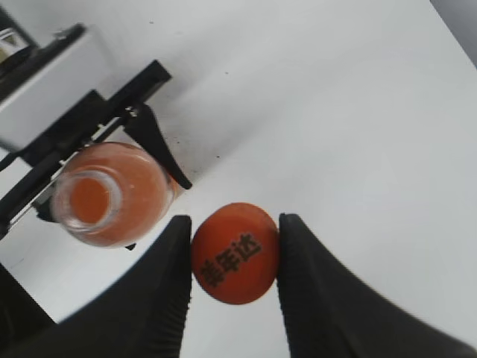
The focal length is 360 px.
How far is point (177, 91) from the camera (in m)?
0.392
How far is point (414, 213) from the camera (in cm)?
42.4
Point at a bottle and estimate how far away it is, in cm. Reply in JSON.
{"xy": [113, 190], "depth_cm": 16.5}
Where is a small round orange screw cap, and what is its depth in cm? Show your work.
Position in the image: (235, 249)
Edge pixels: (235, 203), (235, 303)
Apparent size = 303 - 203 = 100 px
Real size ≈ 3.0 cm
Depth = focal length · real size / apparent size = 360 · 3.0 / 100 = 10.8 cm
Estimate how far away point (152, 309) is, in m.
0.070
